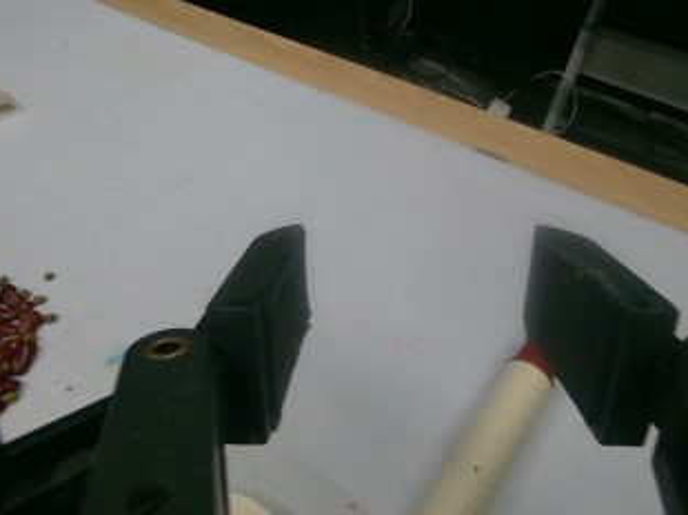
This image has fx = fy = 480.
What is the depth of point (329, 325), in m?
0.25
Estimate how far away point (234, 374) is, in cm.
7.3
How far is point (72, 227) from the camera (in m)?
0.28
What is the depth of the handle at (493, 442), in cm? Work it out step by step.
Physical size ≈ 2.2 cm
Endpoints: (469, 427), (514, 455)
Apparent size = √((514 − 469)² + (455 − 427)²) = 53 px
Distance from the camera = focal length × physical size ÷ apparent size = 480 × 2.2 ÷ 53 = 19.9 cm
